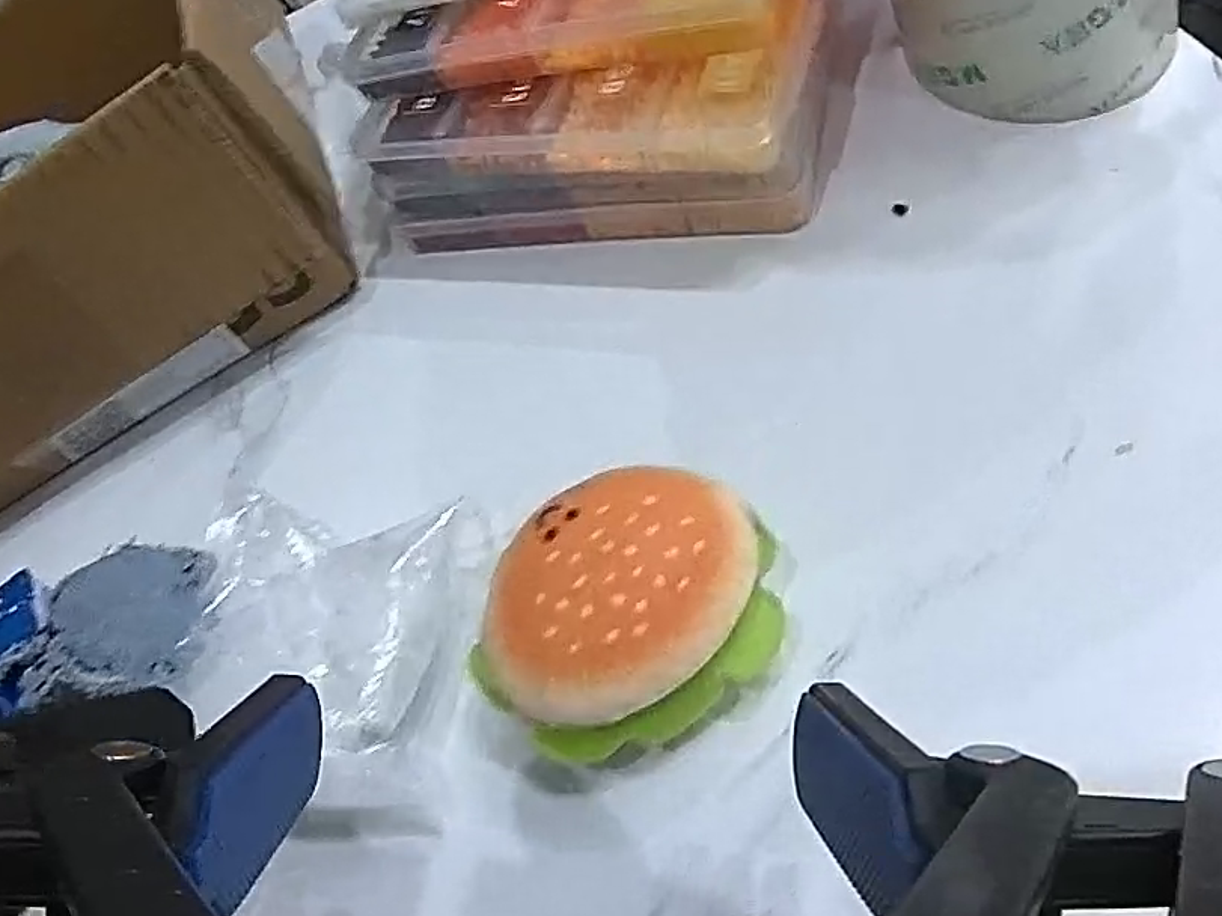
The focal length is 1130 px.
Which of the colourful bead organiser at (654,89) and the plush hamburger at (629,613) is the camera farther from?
the colourful bead organiser
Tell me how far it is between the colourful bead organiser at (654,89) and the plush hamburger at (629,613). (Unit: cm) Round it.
14 centimetres
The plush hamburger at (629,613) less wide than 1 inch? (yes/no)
no
